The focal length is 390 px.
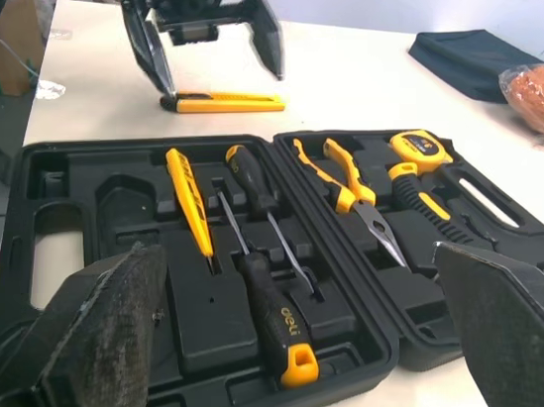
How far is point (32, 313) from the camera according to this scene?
0.181 m

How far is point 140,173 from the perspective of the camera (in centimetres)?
28.9

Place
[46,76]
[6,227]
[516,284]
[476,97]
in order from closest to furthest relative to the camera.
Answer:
[516,284] → [6,227] → [46,76] → [476,97]

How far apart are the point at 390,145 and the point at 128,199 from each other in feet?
0.804

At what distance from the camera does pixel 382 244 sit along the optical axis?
26.7cm

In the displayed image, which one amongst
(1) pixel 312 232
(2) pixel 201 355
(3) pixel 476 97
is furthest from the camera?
(3) pixel 476 97

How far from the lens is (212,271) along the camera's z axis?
229 mm

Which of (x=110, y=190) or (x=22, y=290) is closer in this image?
(x=22, y=290)

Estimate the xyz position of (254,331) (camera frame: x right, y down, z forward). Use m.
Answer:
(-0.009, 0.066, 0.201)

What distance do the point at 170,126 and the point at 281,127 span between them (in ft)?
0.387

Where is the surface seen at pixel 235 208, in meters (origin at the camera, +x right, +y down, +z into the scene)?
(-0.027, 0.003, 0.285)

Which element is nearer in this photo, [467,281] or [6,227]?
[467,281]

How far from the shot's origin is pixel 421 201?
307mm

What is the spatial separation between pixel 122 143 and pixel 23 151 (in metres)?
0.067

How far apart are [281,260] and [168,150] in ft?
0.447

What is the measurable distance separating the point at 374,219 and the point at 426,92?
0.398 m

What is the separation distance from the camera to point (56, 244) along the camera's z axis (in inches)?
9.60

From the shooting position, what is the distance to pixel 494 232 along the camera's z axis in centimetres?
29.5

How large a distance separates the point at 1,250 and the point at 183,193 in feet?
0.358

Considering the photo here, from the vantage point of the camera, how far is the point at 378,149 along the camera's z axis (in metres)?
0.367

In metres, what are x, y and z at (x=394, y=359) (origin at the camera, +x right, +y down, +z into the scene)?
(0.062, 0.079, 0.192)

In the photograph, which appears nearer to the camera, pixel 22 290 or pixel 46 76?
pixel 22 290

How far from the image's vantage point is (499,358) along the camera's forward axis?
71 millimetres
